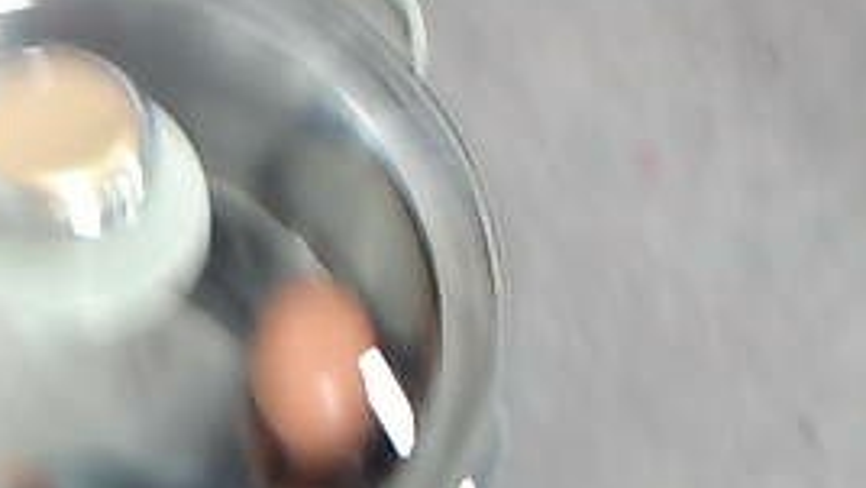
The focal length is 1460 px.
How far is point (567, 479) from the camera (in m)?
0.547
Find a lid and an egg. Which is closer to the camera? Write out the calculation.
Lid: pixel (24, 292), depth ≈ 35.1 cm
Egg: pixel (311, 399), depth ≈ 45.7 cm
Compare the depths: 35.1 < 45.7
Closer to the camera: lid
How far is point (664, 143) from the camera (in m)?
0.628
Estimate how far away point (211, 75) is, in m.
0.462
